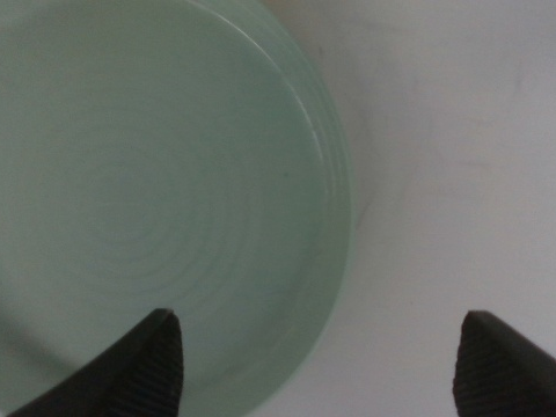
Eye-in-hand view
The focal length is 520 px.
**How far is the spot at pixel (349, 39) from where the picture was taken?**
approximately 7.5 in

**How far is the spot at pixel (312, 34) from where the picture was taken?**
approximately 7.6 in

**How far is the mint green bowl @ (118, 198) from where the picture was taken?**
approximately 7.9 in

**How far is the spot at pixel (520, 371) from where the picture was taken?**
approximately 3.5 in

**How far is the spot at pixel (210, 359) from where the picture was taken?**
approximately 8.2 in

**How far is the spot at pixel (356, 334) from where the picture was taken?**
approximately 8.2 in

